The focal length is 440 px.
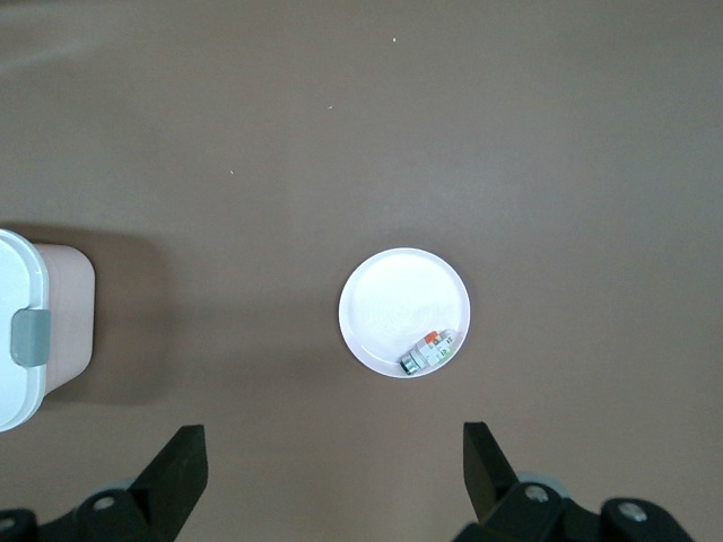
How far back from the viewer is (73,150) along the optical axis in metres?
0.628

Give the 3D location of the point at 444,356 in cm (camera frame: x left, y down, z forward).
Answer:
(-11.1, 11.5, 60.4)

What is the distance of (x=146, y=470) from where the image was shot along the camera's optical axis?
0.118 meters

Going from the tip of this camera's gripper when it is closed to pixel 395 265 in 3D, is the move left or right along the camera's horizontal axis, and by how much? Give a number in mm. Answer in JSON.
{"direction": "right", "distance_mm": 56}

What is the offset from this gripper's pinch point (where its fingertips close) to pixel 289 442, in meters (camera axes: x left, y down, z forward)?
(0.100, 0.193, 0.486)

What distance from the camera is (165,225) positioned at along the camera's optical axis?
2.074ft

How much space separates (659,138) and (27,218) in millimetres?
913

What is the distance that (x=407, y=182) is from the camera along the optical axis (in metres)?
0.618

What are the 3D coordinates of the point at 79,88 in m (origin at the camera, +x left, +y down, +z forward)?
(0.409, -0.265, 0.622)

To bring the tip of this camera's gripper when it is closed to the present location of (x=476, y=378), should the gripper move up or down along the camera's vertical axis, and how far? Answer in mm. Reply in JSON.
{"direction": "down", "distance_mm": 95}

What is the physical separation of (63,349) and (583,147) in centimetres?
74.6

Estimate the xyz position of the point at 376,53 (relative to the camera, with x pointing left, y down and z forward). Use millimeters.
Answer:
(-18, -306, 606)

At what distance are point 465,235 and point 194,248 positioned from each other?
0.391 meters

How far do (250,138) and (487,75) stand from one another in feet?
1.128

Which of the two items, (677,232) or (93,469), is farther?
(93,469)

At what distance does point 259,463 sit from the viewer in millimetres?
653

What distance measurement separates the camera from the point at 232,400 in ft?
2.124

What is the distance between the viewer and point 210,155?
623mm

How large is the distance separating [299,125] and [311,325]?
0.937 feet

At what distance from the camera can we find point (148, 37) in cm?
61.4

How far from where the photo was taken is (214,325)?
2.102ft

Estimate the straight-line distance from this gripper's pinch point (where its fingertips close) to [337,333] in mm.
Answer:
474

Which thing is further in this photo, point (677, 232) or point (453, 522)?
point (453, 522)

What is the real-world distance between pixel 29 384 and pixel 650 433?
0.821 metres
